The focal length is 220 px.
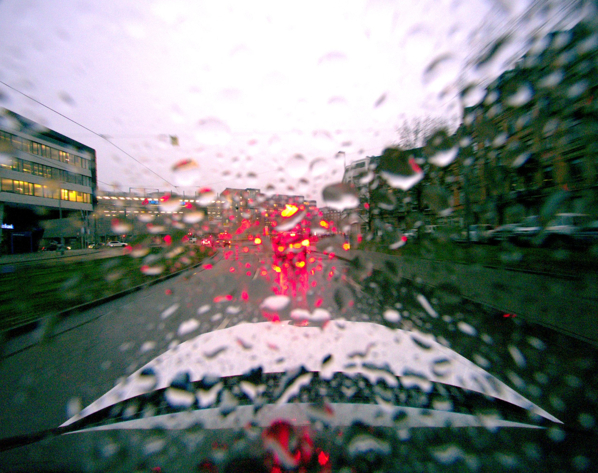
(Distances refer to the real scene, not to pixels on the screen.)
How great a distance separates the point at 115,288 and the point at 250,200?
25.8 metres

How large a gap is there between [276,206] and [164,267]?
36845 mm

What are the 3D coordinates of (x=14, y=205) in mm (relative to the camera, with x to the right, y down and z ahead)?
(-49379, -4966, 38233)

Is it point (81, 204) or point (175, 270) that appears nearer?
point (175, 270)

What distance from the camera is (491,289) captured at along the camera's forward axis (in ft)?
17.3

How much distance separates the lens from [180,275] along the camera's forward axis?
30.7 ft

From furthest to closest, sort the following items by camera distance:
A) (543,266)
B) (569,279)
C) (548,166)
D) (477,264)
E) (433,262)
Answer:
(548,166), (433,262), (477,264), (543,266), (569,279)

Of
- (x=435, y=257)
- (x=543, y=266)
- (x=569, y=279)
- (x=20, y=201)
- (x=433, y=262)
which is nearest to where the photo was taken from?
(x=569, y=279)

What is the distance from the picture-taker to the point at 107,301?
18.0 feet

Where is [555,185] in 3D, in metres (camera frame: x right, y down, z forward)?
(25.20, -4.90, 22.38)

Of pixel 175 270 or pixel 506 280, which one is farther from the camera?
pixel 175 270

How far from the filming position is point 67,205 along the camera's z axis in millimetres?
43909

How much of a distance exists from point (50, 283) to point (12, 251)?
158 ft

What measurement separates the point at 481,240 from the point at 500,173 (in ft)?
58.9

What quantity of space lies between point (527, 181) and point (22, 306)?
38505 mm

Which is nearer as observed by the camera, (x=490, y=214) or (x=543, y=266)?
(x=543, y=266)

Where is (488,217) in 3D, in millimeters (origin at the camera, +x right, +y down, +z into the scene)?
(26083, -2494, 31519)

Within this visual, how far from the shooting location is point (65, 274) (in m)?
10.4

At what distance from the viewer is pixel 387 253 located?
559 inches

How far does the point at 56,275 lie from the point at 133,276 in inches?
170

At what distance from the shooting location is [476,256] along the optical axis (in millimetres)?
9846

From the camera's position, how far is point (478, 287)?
550 centimetres

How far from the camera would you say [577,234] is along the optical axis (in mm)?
8585
